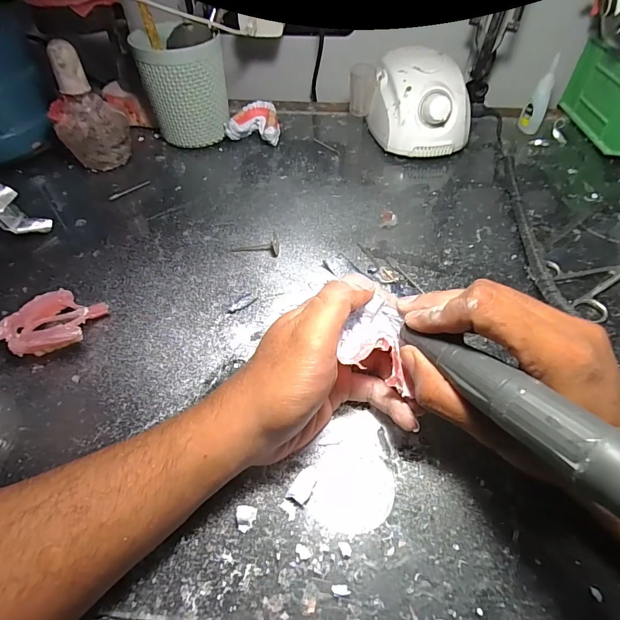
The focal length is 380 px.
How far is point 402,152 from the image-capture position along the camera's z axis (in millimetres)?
446

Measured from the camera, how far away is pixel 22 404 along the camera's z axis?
262mm

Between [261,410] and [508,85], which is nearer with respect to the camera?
[261,410]

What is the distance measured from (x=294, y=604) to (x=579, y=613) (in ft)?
0.475

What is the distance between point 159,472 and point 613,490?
183 mm

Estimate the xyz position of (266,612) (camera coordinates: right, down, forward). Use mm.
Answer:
(-22, 154, 194)

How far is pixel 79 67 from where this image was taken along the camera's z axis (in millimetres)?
380

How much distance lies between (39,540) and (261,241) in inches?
10.71

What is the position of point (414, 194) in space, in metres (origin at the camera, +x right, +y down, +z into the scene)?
(0.114, -0.126, 0.417)

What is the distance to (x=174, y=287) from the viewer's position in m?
0.330

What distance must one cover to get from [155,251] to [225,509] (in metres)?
0.238

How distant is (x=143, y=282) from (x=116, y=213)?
0.113m

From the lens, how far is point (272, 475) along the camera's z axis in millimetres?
234

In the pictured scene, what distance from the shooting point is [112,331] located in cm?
30.2

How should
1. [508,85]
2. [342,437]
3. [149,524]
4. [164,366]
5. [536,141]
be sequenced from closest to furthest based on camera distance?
1. [149,524]
2. [342,437]
3. [164,366]
4. [536,141]
5. [508,85]

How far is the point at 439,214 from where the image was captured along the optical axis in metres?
0.395

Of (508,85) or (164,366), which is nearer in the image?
(164,366)

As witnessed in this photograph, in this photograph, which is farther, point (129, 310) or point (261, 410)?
point (129, 310)

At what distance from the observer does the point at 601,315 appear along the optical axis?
12.21 inches

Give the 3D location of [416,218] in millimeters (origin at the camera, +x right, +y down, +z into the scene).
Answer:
(109, -94, 390)

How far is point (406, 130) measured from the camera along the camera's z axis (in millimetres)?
433

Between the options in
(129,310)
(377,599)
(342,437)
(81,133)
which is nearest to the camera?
(377,599)

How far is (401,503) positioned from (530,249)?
25.5cm
